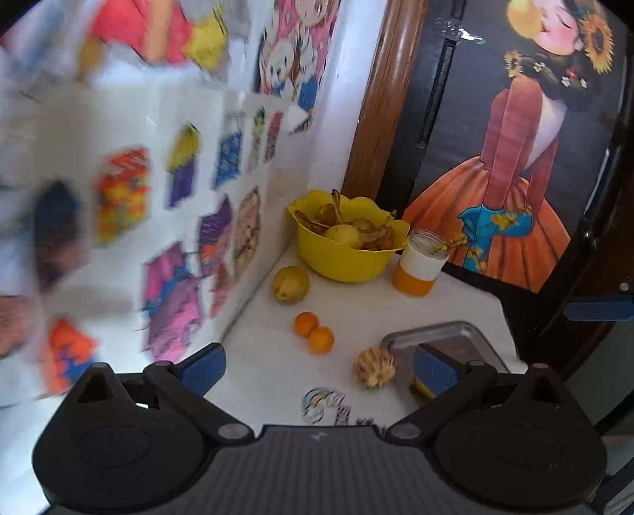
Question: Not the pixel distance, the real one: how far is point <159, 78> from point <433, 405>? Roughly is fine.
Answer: 18 cm

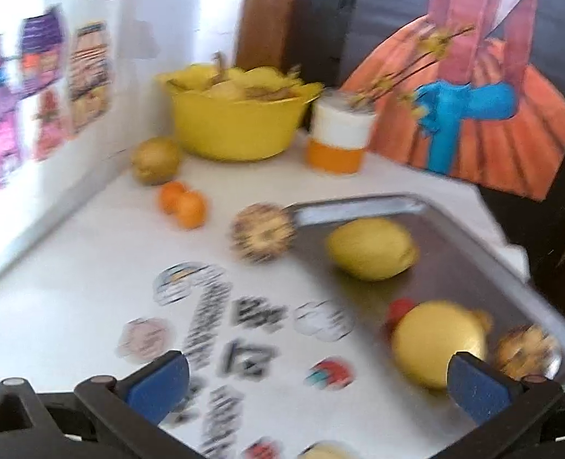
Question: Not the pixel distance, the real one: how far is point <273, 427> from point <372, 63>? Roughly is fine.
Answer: 76 cm

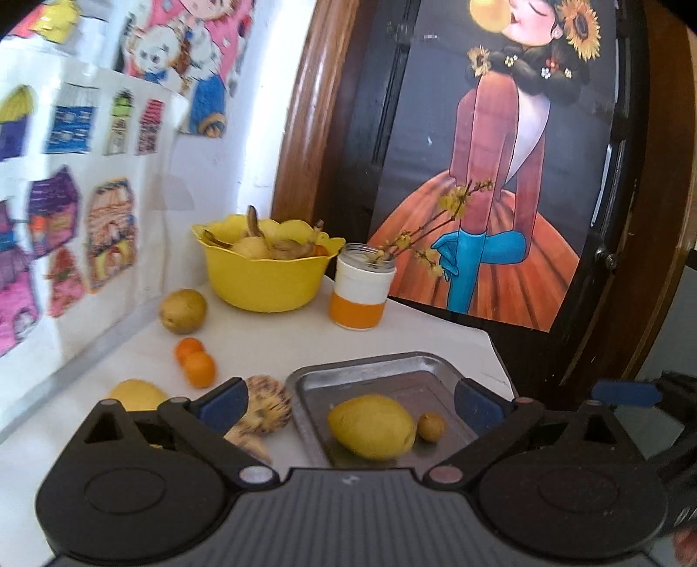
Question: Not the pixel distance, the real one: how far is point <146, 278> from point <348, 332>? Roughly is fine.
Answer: 27 cm

